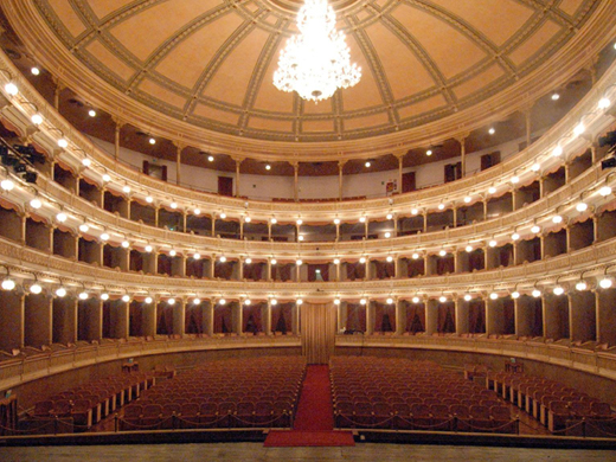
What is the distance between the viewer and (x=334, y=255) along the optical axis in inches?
1356

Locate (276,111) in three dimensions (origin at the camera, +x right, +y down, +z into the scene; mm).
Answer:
(-2139, -8130, 33778)

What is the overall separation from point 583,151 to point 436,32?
35.5ft

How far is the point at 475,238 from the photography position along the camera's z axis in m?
28.3

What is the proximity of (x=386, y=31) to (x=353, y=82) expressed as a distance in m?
10.3

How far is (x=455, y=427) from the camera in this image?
1165 cm

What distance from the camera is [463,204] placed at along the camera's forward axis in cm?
3001

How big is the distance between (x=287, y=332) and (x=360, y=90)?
57.4 feet

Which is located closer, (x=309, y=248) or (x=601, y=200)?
(x=601, y=200)

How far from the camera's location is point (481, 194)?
1120 inches

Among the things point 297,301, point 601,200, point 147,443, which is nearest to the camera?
point 147,443

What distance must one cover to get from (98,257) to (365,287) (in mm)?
16732

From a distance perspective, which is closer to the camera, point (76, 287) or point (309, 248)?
point (76, 287)

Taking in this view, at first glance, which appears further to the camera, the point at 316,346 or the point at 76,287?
the point at 316,346

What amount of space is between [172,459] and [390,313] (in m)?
27.2

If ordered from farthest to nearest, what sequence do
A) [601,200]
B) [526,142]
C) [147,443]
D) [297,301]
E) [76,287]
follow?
1. [297,301]
2. [526,142]
3. [76,287]
4. [601,200]
5. [147,443]

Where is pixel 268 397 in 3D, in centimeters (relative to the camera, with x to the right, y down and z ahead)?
(-114, 480, 1427)

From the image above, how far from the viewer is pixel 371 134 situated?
3451cm

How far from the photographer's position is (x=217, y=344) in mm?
30883

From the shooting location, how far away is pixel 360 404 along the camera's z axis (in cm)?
1292

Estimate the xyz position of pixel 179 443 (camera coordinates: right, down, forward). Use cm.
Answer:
(-253, 419, 977)

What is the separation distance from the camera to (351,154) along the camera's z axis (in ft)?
115

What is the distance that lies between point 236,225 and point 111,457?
93.8 feet
